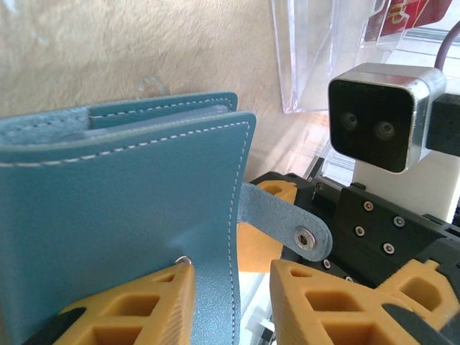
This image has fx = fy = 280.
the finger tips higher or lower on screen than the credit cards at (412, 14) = lower
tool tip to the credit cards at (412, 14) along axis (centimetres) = 15.2
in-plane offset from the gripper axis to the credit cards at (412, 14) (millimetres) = right by 127, up by 85
